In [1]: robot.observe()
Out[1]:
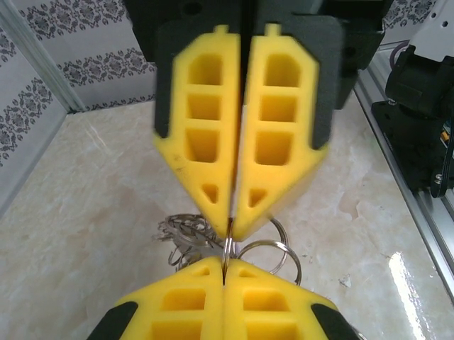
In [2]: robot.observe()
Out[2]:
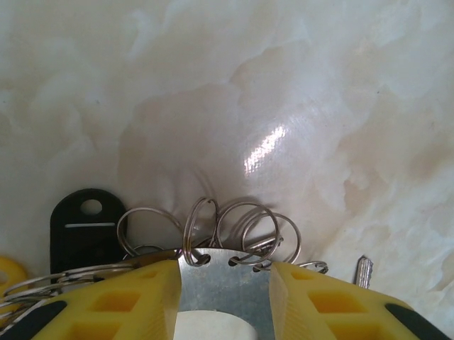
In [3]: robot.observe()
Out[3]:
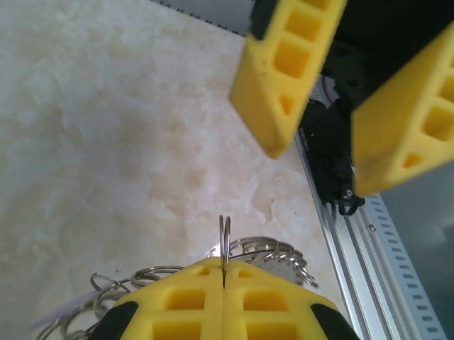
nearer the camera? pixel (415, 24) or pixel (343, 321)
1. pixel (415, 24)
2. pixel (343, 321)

2. pixel (343, 321)

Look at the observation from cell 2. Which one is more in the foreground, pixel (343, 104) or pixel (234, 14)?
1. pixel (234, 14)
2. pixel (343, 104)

1. pixel (234, 14)

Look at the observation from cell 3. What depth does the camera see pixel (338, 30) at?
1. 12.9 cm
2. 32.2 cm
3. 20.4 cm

1. 12.9 cm

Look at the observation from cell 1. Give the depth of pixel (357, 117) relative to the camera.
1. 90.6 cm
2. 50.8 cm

2. 50.8 cm

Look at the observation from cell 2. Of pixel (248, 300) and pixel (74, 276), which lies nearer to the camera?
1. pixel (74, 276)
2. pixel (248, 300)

1. pixel (74, 276)

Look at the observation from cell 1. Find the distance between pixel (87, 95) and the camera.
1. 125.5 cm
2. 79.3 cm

2. 79.3 cm

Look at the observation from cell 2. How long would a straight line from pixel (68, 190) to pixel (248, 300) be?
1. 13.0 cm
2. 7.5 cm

2. 7.5 cm

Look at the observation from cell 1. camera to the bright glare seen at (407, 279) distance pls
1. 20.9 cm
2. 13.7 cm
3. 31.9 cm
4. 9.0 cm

3. 31.9 cm

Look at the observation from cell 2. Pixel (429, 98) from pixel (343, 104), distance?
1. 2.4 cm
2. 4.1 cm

2. 4.1 cm

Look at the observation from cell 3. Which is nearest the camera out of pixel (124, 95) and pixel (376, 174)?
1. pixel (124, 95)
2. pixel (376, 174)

2. pixel (376, 174)

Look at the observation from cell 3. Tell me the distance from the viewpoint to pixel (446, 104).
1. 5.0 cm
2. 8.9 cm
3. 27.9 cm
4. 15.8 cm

2. 8.9 cm

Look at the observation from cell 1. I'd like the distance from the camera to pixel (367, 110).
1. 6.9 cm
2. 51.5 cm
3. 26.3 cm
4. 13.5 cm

2. 51.5 cm

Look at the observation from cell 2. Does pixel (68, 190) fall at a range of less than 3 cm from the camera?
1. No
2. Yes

1. No

